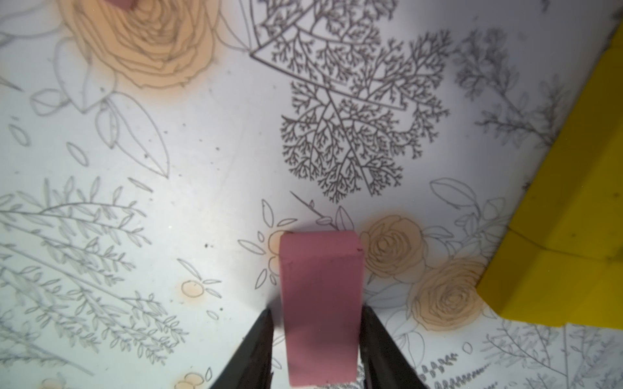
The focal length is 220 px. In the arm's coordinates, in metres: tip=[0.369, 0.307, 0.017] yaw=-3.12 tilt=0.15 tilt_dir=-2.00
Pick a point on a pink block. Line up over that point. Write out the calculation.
Pink block: pixel (321, 258)
Going straight down, the gripper lands at: (315, 320)
Offset right in the image ≈ 0.001 m
Offset up in the image ≈ 0.037 m
Image right, in the arm's axes = (cos(yaw), sin(yaw)) = (cos(-3.12), sin(-3.12)) = (-1.000, -0.022)
Image up, in the arm's axes = (-sin(yaw), cos(yaw)) = (0.022, -1.000)
Move = offset right * image right + offset up * image up = 0.001 * (-1.000, -0.022) + 0.037 * (0.022, -1.000) = (0.000, -0.037) m
New position = tip + move = (0.369, 0.307) + (0.000, -0.037) = (0.369, 0.270) m
Distance to move = sqrt(0.000^2 + (-0.037)^2) = 0.037 m
Already lined up (within 0.02 m)? 0.037 >= 0.02, so no
